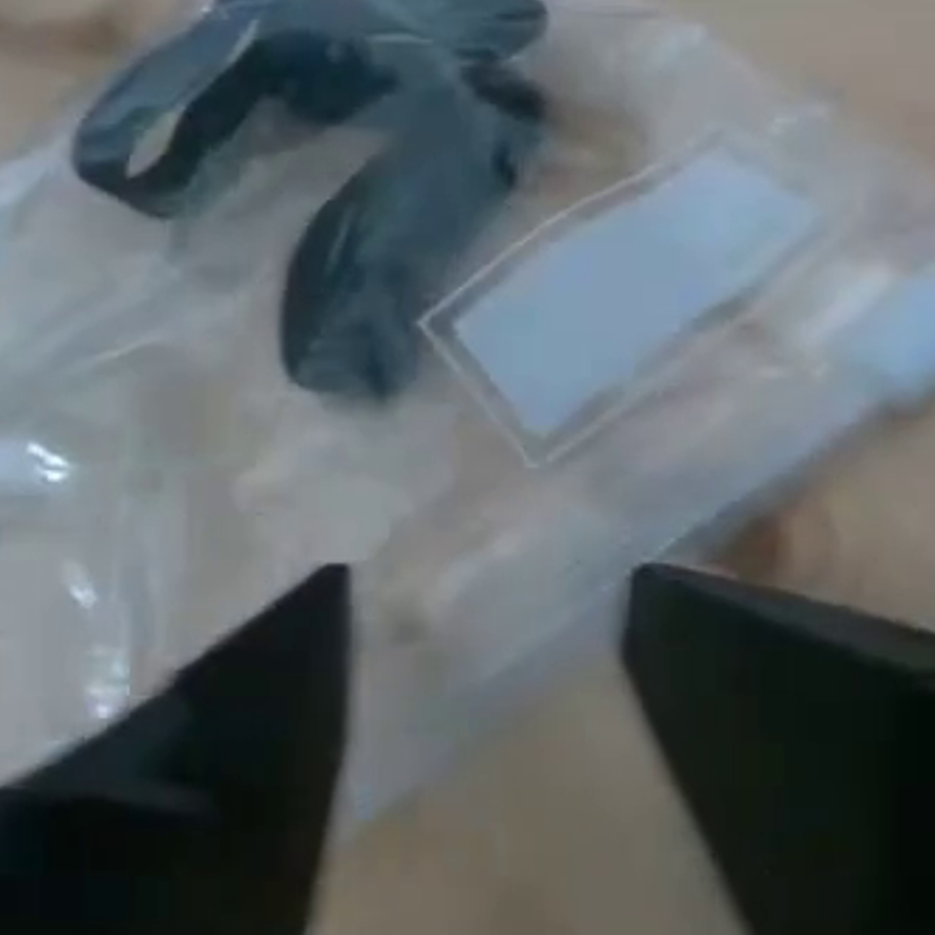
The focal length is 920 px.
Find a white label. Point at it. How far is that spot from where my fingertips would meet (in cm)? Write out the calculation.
Where the fingertips would meet: at (495, 599), depth ≈ 10.9 cm
White label: at (590, 308), depth ≈ 12.9 cm
Ahead = object depth − fingertip depth = 12.9 − 10.9 = 2.0 cm
Right of the fingertips ≈ 1.5 cm
Down from the fingertips ≈ -3.8 cm
Straight-line distance = √(ahead² + right² + down²) = √(2.0² + 1.5² + (-3.8)²) = 4.5 cm
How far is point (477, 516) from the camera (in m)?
0.126
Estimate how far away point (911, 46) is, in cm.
12.1
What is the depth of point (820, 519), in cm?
10.4
